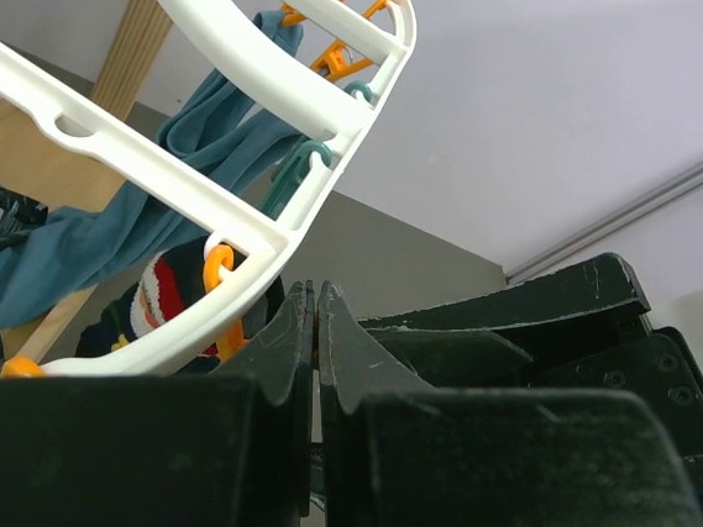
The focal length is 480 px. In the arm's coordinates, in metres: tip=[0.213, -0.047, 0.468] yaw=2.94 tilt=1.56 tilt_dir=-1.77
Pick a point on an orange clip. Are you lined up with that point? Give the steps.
Orange clip: pixel (221, 256)
Going straight down, the gripper lands at: (58, 507)
Gap right in the picture: about -0.031 m (as if seen from straight overhead; perspective puts the point's pixel right of the landing spot)
Gap up in the picture: about 0.006 m
Picture right, in the arm's axes = (cos(yaw), sin(yaw)) = (cos(2.94), sin(2.94)) = (-0.980, 0.200)
Picture up, in the arm's axes = (-sin(yaw), cos(yaw)) = (-0.200, -0.980)
Move = gap right * picture right + gap up * picture up = -0.031 * (-0.980, 0.200) + 0.006 * (-0.200, -0.980) = (0.029, -0.012) m
Target = tip + move = (0.213, -0.047) + (0.029, -0.012) = (0.242, -0.059) m
Distance to move = sqrt(0.029^2 + (-0.012)^2) = 0.031 m
Lined up (within 0.02 m)? 0.031 >= 0.02, so no
